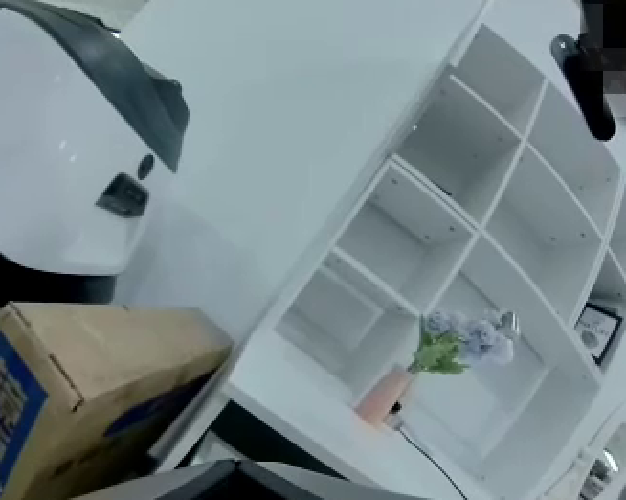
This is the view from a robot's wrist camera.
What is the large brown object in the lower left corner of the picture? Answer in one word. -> Box
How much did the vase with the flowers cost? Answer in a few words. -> Can't tell from the photo
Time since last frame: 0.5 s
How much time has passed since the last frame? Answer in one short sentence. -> 0.5 seconds have passed since the last frame.
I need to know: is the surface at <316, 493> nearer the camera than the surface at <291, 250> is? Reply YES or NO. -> YES
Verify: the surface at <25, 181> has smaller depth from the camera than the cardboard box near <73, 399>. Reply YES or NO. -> NO
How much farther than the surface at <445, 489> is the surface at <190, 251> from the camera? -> 33.6 cm
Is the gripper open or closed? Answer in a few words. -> Can't tell; jaws aren't clearly visible
